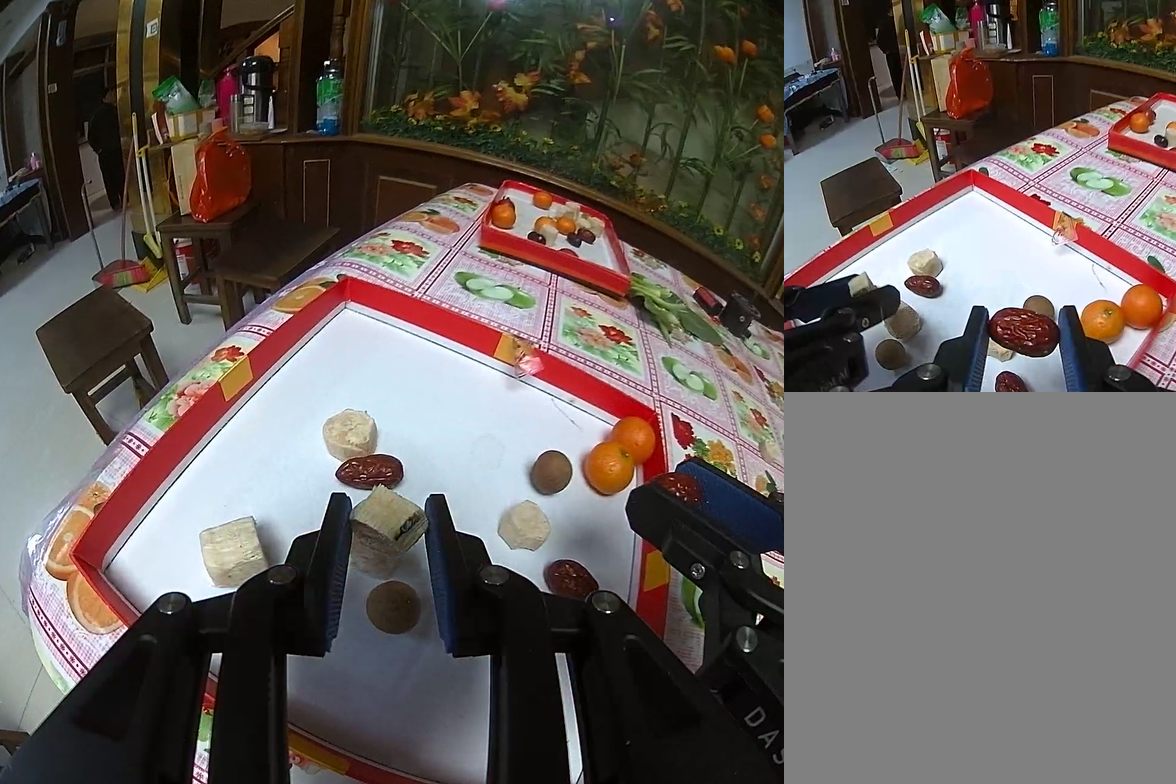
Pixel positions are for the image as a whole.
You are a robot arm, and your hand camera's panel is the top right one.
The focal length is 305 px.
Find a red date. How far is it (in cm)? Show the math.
Position in the image: (1024, 331)
Endpoints: (1016, 352), (1030, 310)
Apparent size = sqrt((1030 - 1016)^2 + (352 - 310)^2) = 44 px
Actual size: about 1.8 cm
Distance = focal length * actual size / apparent size = 305 * 1.8 / 44 = 12.5 cm
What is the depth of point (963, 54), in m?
1.153
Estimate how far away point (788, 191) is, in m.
1.886
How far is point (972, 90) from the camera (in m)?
1.257
